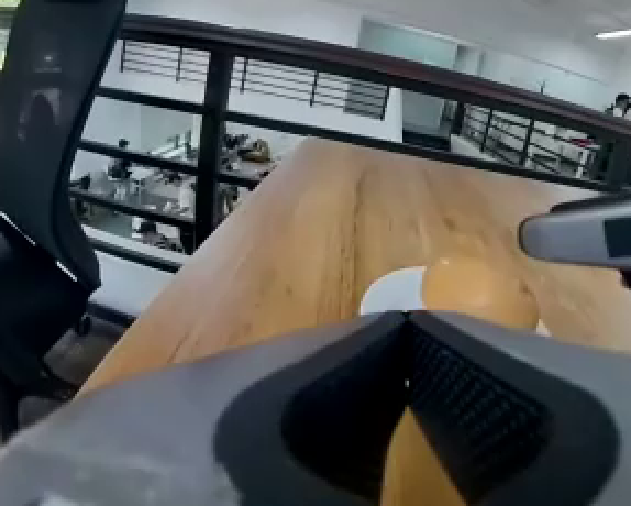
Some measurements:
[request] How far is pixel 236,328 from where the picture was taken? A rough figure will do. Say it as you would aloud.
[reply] Twenty-five centimetres
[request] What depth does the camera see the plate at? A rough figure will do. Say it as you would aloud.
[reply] Twenty-nine centimetres
